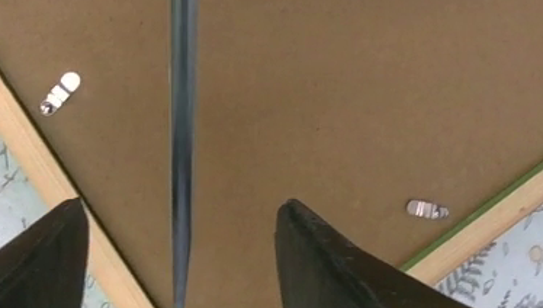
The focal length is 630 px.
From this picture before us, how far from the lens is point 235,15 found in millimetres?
309

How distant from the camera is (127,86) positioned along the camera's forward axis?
0.966 feet

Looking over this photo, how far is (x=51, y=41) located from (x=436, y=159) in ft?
0.667

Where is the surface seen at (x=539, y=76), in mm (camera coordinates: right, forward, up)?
(141, 357, 42)

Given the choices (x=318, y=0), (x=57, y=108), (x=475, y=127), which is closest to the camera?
(x=57, y=108)

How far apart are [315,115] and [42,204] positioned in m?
0.142

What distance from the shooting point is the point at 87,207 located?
0.291 meters

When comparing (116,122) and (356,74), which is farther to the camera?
(356,74)

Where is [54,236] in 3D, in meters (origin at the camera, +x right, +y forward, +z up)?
(-0.040, 0.111, -0.015)

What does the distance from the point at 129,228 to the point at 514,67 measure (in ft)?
0.719

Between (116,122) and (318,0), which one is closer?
(116,122)

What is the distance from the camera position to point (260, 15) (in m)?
0.312

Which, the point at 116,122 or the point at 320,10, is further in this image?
the point at 320,10

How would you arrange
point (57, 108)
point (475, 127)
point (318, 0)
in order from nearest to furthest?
point (57, 108) < point (318, 0) < point (475, 127)

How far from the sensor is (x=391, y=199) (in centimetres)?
33.3

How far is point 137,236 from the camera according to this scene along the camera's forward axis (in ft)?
0.974

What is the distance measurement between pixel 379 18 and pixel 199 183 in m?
0.125

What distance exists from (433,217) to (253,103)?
4.39 inches

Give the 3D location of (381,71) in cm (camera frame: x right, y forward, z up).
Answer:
(5.4, 33.1, 4.2)

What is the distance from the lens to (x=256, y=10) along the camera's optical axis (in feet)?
1.022

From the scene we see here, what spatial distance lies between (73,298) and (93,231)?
16.8 cm

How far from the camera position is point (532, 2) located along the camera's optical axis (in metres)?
0.355

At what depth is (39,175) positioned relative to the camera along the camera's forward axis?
277mm
